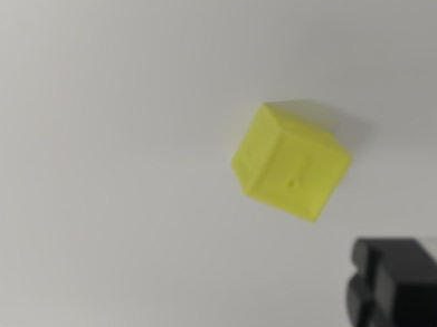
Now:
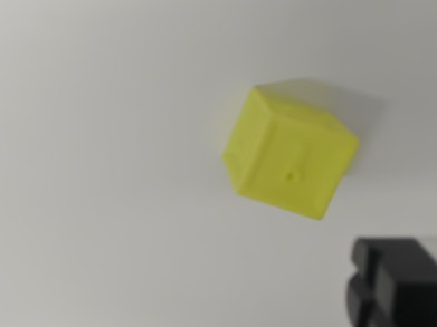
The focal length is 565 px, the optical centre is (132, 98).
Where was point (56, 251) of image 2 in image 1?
[79, 238]
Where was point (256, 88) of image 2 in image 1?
[265, 105]
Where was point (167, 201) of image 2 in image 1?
[180, 199]
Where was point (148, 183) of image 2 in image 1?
[164, 182]
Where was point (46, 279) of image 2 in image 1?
[68, 262]
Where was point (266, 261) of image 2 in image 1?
[263, 257]
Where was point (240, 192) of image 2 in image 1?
[248, 195]
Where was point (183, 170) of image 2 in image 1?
[196, 172]
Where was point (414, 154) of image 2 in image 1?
[397, 170]
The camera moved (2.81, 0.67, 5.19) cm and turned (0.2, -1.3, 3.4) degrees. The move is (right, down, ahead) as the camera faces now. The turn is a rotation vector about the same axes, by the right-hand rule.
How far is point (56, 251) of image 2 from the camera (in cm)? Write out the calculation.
Same point in image 1: (79, 238)
Lens distortion: small
With the camera's turn undone = (79, 238) rotated by (-0.2, 1.3, -3.4) degrees = (100, 242)
Shift in x = 100 - 56 = 44 px
Pixels from centre = 100 - 132 = -32 px
Depth = (focal length · move right - pixels from centre · move ahead) / shift = (565 · 2.81 - (-32) · 5.19) / 44 = (1587.65 - (-166.08)) / 44 = 1753.73 / 44 = 39.9 cm
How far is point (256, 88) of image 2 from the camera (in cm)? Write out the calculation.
Same point in image 1: (265, 105)
Lens distortion: small
With the camera's turn undone = (265, 105) rotated by (-0.2, 1.3, -3.4) degrees = (279, 99)
Shift in x = 279 - 256 = 23 px
Pixels from centre = 279 - 132 = 147 px
Depth = (focal length · move right - pixels from centre · move ahead) / shift = (565 · 2.81 - 147 · 5.19) / 23 = (1587.65 - 762.93) / 23 = 824.72 / 23 = 35.9 cm
